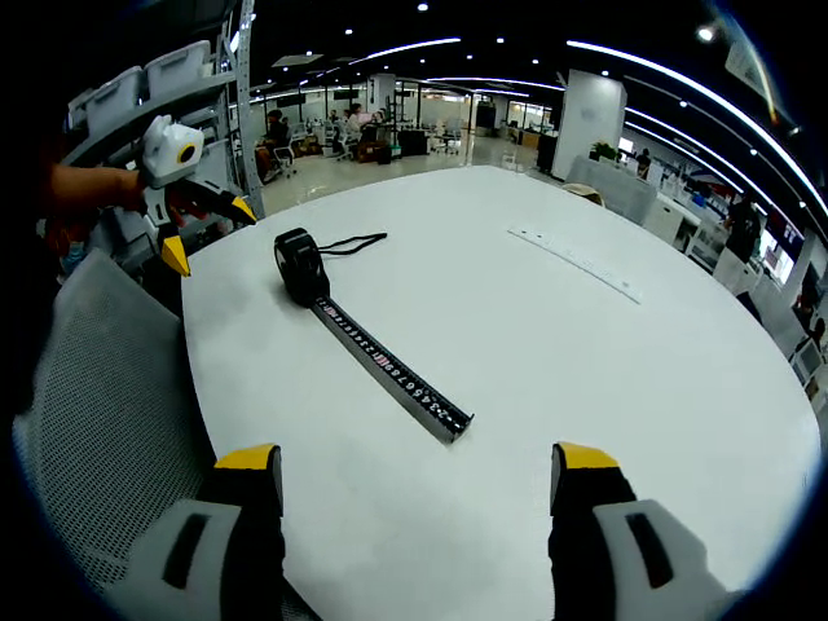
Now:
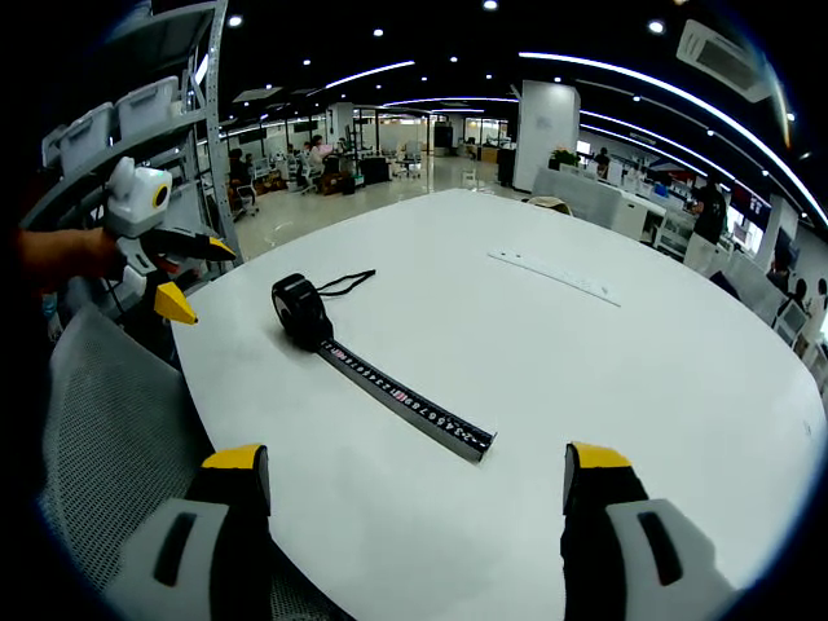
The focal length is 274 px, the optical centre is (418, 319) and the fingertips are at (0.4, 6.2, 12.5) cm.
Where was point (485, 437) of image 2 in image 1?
[462, 417]
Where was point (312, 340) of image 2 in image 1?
[307, 296]
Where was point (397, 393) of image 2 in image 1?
[379, 357]
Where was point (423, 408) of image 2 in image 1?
[402, 376]
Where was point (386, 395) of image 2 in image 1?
[368, 358]
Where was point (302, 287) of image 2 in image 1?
[301, 241]
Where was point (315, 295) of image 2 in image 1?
[313, 250]
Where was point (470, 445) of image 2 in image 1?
[443, 424]
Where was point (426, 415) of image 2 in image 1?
[403, 384]
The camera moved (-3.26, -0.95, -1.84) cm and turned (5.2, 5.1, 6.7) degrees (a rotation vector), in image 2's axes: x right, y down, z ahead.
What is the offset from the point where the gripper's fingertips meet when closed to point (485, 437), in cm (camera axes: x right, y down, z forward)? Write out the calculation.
In image 1: (462, 417)
Lens distortion: too large to triangulate
Estimated depth ≈ 22.6 cm
Right of the camera ≈ 6.1 cm
Down from the camera ≈ 10.6 cm
From the fingertips = (right, down, depth) - fingertips = (6.1, 10.6, 22.6) - (0.4, 6.2, 12.5) = (5.7, 4.4, 10.1) cm
Between the fingers? no
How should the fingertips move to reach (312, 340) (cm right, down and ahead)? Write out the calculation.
In image 1: (307, 296)
Lens distortion: small
Without the rotation = (307, 296) rotated by (-5.2, -5.1, -6.7) degrees = (277, 336)
Disparity in x = 277 - 312 = -35 px
Pixels from centre = 277 - 418 = -141 px
Depth = (focal length × move right - pixels from centre × move ahead) / disparity = (274 × (-3.26) - (-141) × (-1.84)) / (-35) = (-893.24 - 259.44) / (-35) = -1152.68 / (-35) = 32.9 cm
Right of the camera ≈ -13.5 cm
Down from the camera ≈ 2.7 cm
From the fingertips = (right, down, depth) - fingertips = (-13.5, 2.7, 32.9) - (0.4, 6.2, 12.5) = (-13.9, -3.5, 20.4) cm
Between the fingers? no
